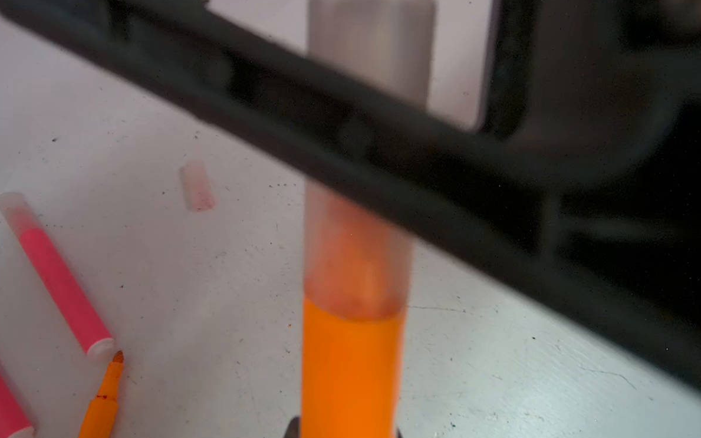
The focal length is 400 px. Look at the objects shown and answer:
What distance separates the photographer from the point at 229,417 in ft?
0.752

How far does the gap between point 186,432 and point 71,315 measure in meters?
0.096

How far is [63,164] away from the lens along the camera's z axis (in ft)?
0.965

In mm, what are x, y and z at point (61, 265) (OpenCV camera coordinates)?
(-187, 28, 250)

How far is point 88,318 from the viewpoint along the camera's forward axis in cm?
23.5

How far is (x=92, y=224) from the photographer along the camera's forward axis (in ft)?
0.900

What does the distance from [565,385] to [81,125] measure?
1.308 ft

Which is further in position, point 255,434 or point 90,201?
point 90,201

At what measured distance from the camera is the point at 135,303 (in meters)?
0.252

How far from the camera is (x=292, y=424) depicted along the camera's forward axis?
92mm

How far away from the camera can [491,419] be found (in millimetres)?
247

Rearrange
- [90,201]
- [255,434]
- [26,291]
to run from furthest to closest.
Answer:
1. [90,201]
2. [26,291]
3. [255,434]

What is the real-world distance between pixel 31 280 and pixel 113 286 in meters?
0.052

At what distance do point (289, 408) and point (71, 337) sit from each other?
0.461 ft

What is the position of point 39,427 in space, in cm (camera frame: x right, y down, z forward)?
(-17.3, 10.9, 21.5)

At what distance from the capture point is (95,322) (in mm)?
235
